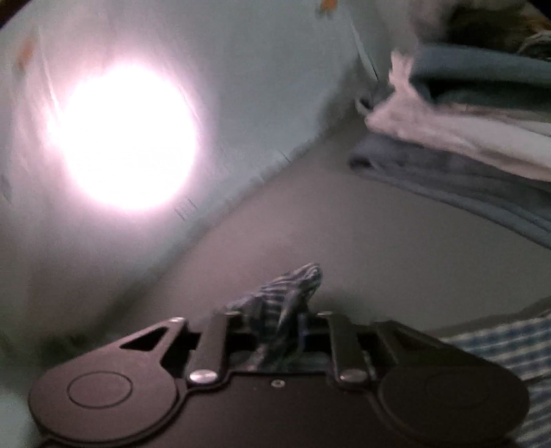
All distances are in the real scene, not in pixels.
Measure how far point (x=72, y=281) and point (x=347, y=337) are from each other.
42.4 cm
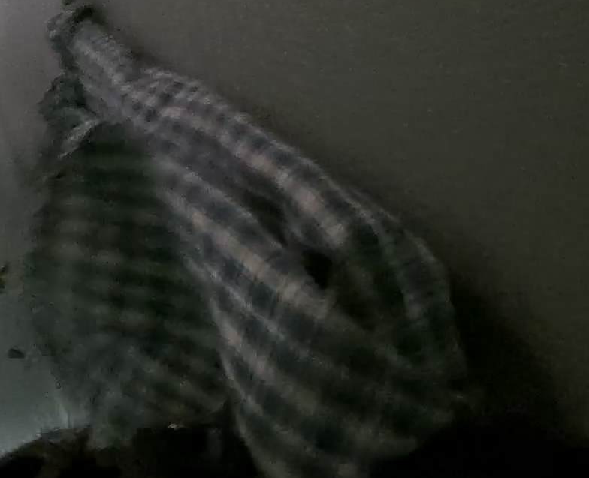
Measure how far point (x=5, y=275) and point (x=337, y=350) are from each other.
46.7 cm
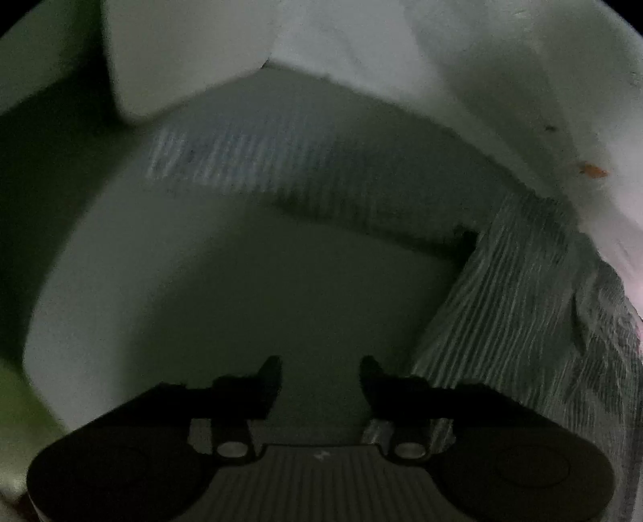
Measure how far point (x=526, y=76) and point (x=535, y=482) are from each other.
54.4 cm
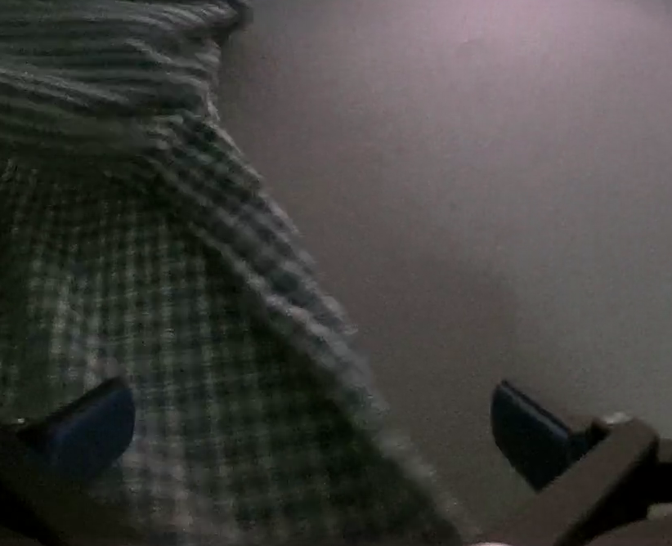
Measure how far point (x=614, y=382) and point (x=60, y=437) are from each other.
18.4 cm
